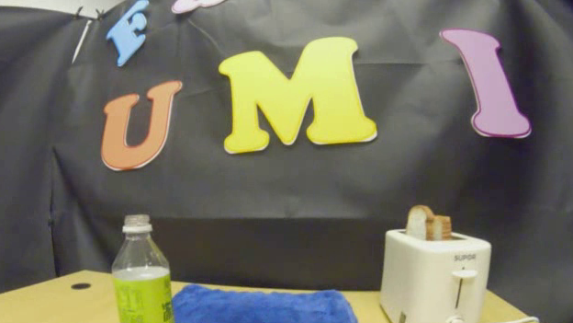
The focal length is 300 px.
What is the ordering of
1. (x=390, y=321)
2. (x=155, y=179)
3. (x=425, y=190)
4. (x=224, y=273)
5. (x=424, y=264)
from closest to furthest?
(x=424, y=264) < (x=390, y=321) < (x=425, y=190) < (x=224, y=273) < (x=155, y=179)

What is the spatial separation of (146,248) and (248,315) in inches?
10.62

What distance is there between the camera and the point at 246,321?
1.281 ft

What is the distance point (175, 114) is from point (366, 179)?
54.4 centimetres

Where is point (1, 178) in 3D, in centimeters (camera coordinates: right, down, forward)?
(-95.7, -2.2, 65.4)

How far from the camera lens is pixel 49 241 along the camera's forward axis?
2.556 ft

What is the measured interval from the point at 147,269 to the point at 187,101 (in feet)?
2.152

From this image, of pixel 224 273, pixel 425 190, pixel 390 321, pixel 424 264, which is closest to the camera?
pixel 424 264

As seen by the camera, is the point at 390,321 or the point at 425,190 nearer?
the point at 390,321

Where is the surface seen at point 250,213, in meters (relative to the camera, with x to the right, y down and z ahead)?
(-0.081, 0.133, 0.646)

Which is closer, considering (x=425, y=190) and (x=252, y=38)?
(x=425, y=190)

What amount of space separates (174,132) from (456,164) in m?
0.697

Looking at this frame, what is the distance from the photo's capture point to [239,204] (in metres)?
0.659

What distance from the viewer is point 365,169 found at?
0.598m

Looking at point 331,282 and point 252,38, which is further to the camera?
point 252,38

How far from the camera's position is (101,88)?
0.933m

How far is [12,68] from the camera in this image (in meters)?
0.740

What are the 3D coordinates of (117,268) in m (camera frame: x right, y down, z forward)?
(-0.150, 0.103, 0.213)

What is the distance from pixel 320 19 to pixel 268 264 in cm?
72.9

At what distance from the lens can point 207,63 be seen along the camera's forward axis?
0.798 meters

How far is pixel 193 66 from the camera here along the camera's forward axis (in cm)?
81.4

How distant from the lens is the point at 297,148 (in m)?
0.656

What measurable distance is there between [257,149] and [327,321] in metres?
0.449
